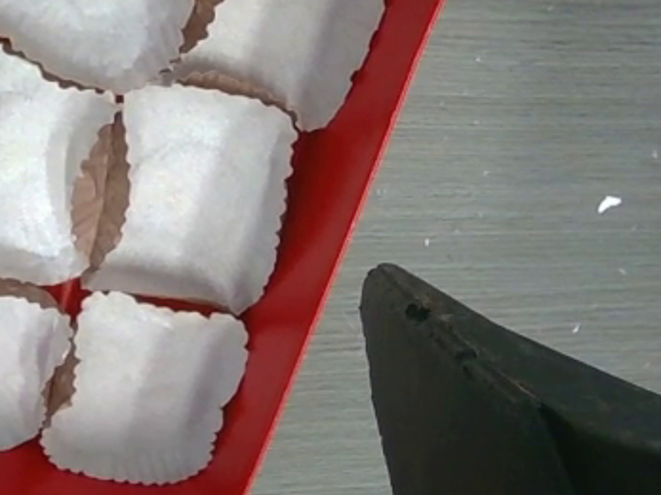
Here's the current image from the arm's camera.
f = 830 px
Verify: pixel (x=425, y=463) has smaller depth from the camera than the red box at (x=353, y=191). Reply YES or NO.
YES.
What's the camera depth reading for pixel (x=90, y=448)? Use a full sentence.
The distance from the camera to pixel (x=90, y=448) is 330 mm.
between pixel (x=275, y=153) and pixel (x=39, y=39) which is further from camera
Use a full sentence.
Of pixel (x=275, y=153) and pixel (x=39, y=39), the one with the larger depth is pixel (x=275, y=153).
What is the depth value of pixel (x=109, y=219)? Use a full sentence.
Seen from the camera, pixel (x=109, y=219) lies at a depth of 286 mm.
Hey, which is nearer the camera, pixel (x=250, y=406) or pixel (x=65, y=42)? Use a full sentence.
Between pixel (x=250, y=406) and pixel (x=65, y=42), the one that comes first in depth is pixel (x=65, y=42).
